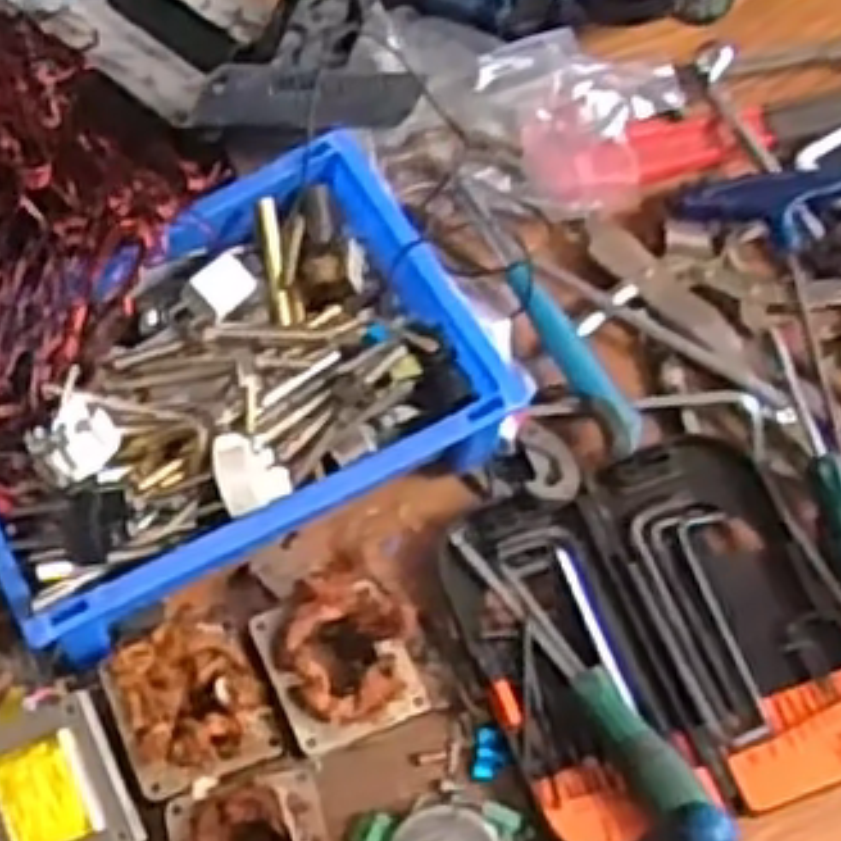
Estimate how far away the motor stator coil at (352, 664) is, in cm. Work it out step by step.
Edge pixels: (315, 576), (380, 733)
Real span: about 9.6 cm
Span in the image = sqrt((380 - 315)^2 + (733 - 576)^2) = 170 px
Focal length: about 1440 px
Depth = focal length * real span / span in the image = 1440 * 9.6 / 170 = 81.3 cm
